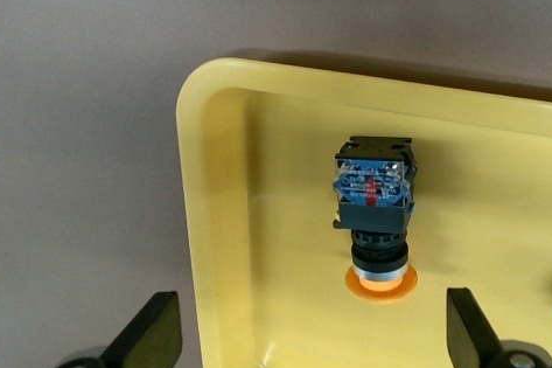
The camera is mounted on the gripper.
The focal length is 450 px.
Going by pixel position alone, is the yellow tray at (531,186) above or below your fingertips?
above
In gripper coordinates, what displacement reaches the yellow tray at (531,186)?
right by 10.2 centimeters, then up by 2.8 centimeters, then forward by 5.5 centimeters
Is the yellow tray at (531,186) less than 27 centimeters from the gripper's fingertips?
yes
